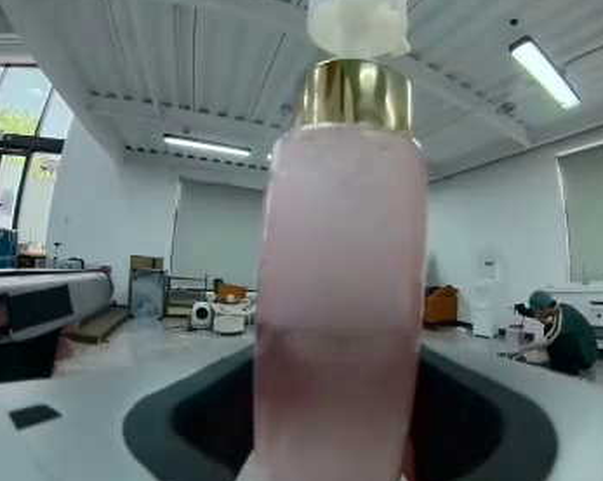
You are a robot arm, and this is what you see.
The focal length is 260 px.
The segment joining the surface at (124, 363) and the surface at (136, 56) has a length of 10.1 ft.
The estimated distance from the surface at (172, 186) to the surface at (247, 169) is 5.1 ft.
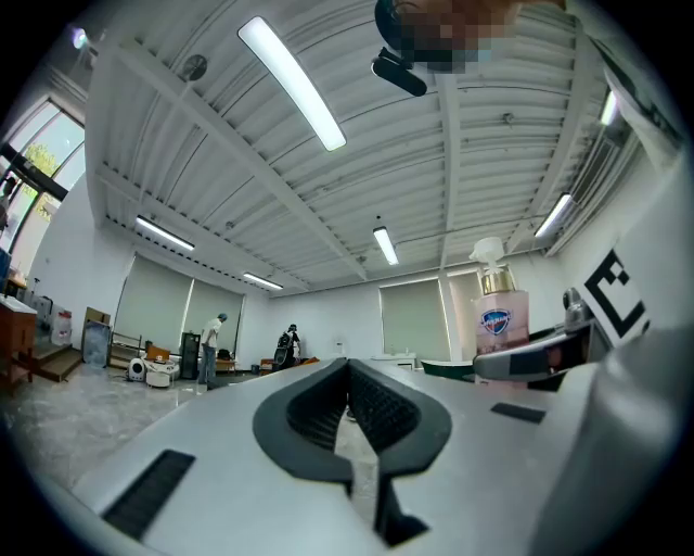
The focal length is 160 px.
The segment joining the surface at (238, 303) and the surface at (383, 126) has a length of 19.1 ft.
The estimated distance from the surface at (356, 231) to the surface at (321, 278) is 7.6 ft.
